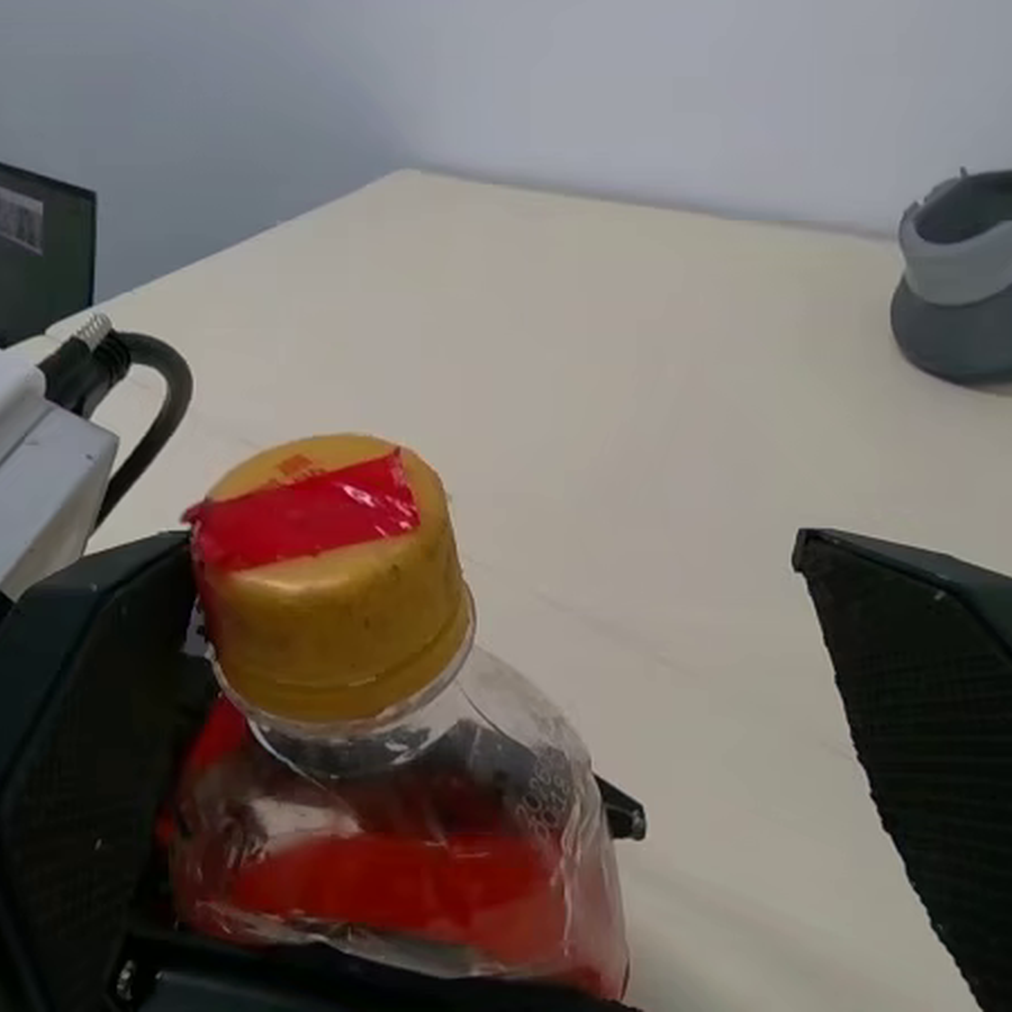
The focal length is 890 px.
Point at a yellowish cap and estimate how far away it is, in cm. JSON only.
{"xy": [333, 635], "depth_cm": 8.5}
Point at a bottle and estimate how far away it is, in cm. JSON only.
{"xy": [387, 799], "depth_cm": 10.8}
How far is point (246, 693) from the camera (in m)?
0.09
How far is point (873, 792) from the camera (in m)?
0.09
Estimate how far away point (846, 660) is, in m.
0.09
